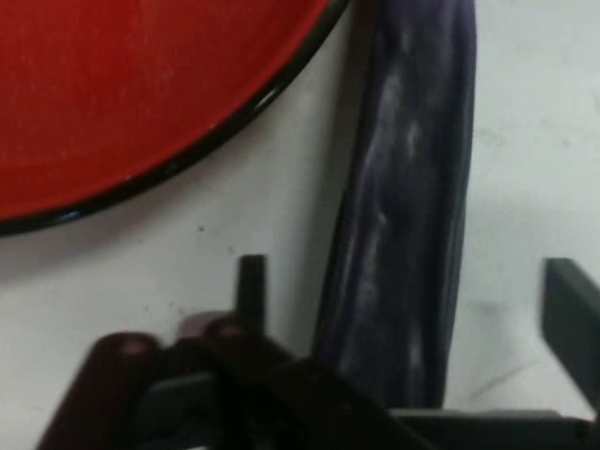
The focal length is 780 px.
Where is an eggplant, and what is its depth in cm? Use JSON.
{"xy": [410, 214], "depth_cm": 20.5}
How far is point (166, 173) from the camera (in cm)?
21.3
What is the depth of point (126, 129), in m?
0.237
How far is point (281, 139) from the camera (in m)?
0.238
